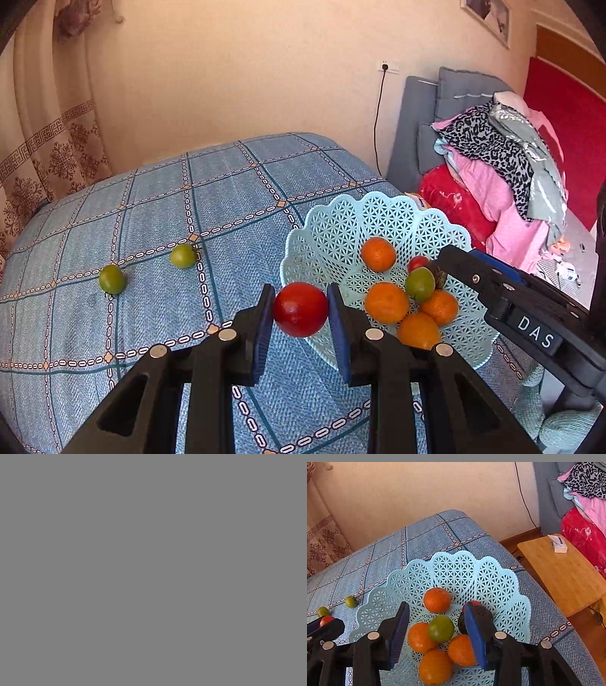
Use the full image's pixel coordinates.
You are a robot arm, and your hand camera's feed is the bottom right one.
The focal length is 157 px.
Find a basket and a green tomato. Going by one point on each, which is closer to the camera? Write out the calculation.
Basket: pixel (501, 578), depth ≈ 18.1 cm
Green tomato: pixel (440, 628), depth ≈ 15.4 cm
Depths: 15.4 < 18.1
Closer to the camera: green tomato
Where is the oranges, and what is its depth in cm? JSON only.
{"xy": [436, 667], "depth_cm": 13.3}
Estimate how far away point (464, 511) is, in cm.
117.0
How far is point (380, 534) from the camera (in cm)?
118.9
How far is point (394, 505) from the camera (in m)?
1.078
